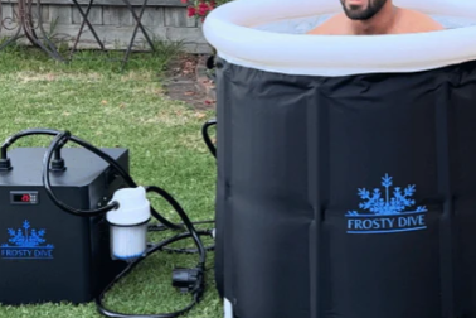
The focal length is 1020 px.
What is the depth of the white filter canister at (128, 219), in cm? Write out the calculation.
Edge pixels: (122, 188), (131, 261)
Physical span ≈ 26.5 cm
Span in the image = √((131 − 122)² + (261 − 188)²) = 74 px
Distance from the camera = focal length × physical span ÷ span in the image = 1020 × 26.5 ÷ 74 = 365.3 cm
